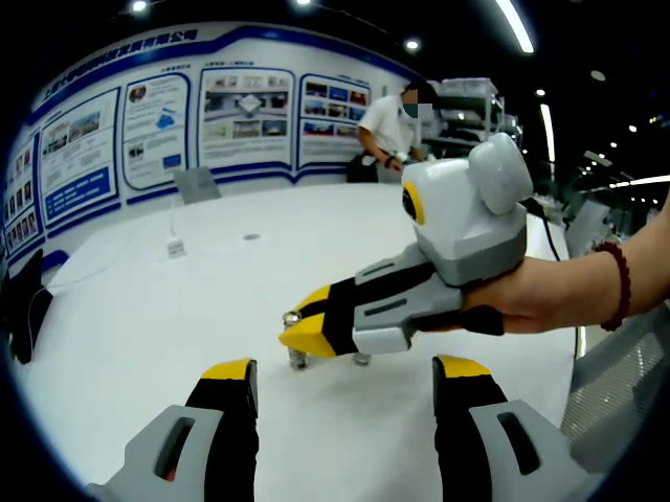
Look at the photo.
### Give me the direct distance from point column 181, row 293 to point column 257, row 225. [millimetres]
Approx. 310 millimetres.

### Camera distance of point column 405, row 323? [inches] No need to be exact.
Approx. 4 inches.

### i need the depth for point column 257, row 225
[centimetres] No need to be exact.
Approx. 54 centimetres.

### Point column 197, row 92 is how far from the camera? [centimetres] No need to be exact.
Approx. 124 centimetres.

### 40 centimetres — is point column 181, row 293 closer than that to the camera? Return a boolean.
True

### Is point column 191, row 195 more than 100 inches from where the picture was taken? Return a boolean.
False

